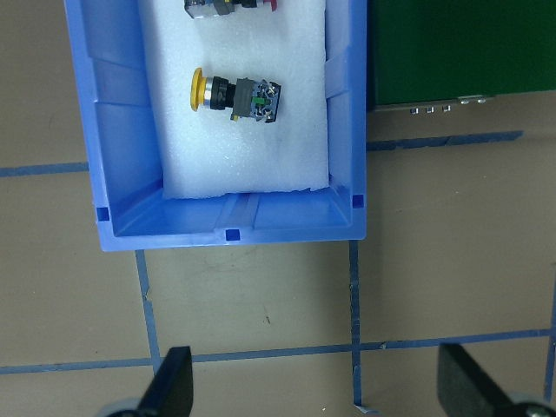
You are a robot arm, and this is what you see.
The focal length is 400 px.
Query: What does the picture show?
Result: A top-down view of a tan surface marked with blue tape, with push-button switches on white foam in a blue bin, a dark green panel at the upper right, and dark gripper fingers at the bottom edge.
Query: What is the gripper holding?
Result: Nothing; its fingers are apart with nothing between them.
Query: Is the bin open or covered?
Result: It is open at the top.
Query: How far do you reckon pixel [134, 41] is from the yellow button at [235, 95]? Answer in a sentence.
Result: The actual distance between pixel [134, 41] and the yellow button at [235, 95] is close to 10.1cm.
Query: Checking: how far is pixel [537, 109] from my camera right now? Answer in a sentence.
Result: From the look of it, pixel [537, 109] is 42.3cm from the camera.
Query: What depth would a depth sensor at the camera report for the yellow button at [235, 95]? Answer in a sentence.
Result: The estimated depth of the yellow button at [235, 95] from the camera is 35.8cm.
